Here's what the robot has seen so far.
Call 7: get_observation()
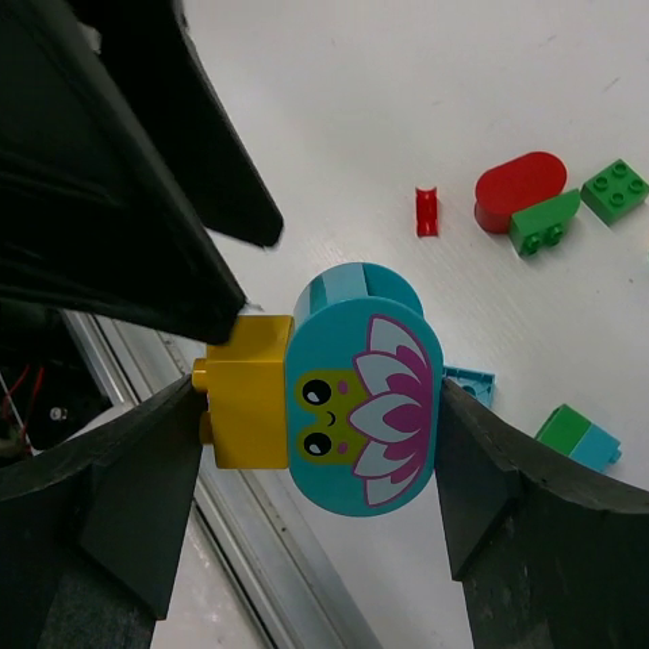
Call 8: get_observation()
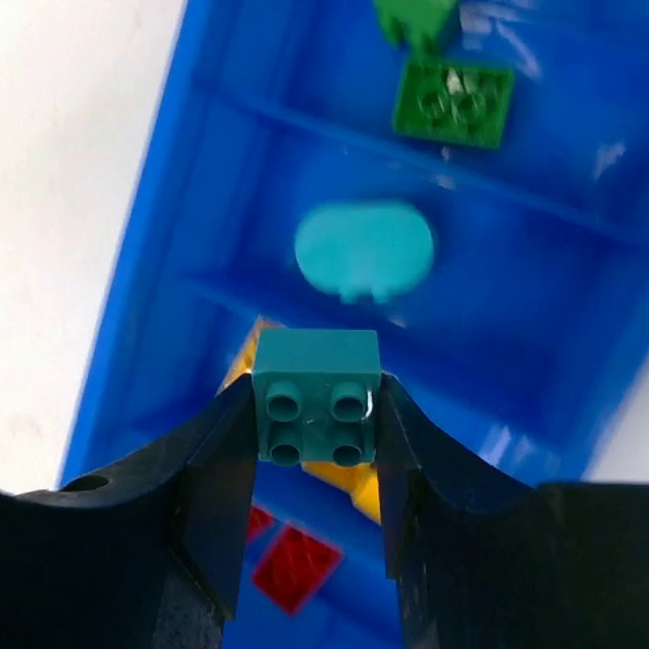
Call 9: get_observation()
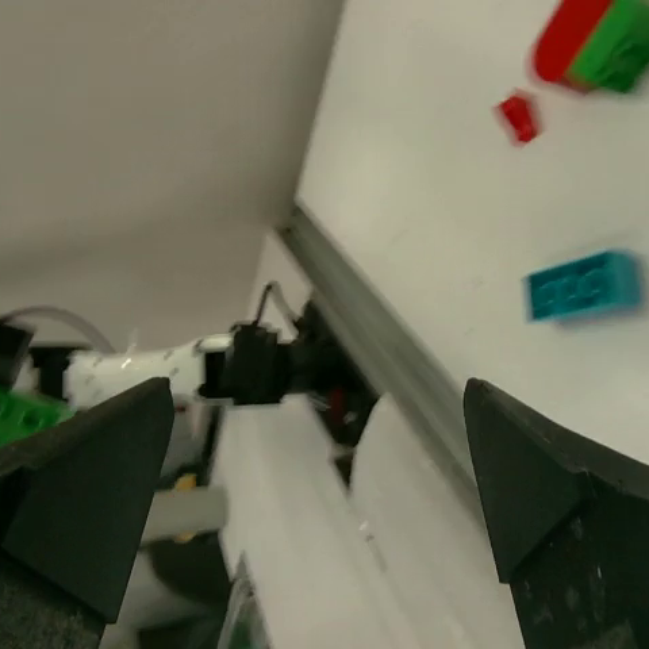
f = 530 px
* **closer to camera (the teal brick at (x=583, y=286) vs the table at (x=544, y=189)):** the teal brick
